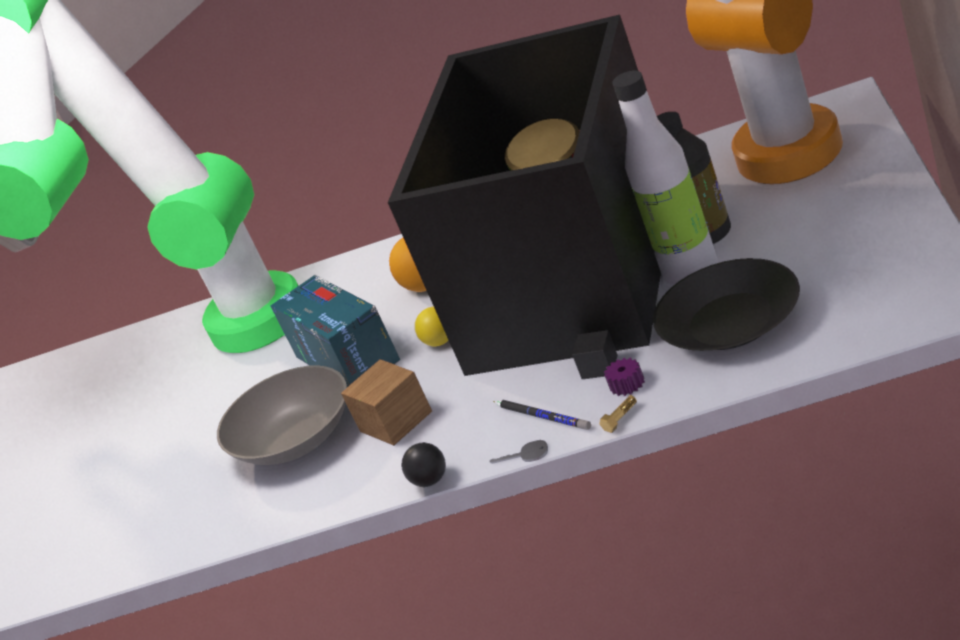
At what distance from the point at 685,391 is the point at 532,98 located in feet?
1.420

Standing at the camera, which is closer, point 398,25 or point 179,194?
point 179,194

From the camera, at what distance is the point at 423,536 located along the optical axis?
262.8cm

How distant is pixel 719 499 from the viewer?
2.459 metres

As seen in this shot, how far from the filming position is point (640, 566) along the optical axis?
7.876 feet

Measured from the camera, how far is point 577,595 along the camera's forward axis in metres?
2.397

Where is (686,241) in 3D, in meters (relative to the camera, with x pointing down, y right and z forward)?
(-0.080, 0.210, 1.661)

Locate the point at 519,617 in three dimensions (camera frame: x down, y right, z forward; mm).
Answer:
(438, 58, 2402)

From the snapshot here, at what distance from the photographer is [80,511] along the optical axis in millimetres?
1738

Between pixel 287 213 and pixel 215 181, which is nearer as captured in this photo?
pixel 215 181

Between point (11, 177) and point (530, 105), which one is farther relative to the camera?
point (530, 105)

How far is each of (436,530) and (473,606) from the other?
20.6 cm

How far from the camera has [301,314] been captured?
1.758 meters

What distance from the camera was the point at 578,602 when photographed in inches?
93.88

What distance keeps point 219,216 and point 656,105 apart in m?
1.902

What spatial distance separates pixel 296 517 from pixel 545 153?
1.527 feet

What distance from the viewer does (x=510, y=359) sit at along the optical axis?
1670mm

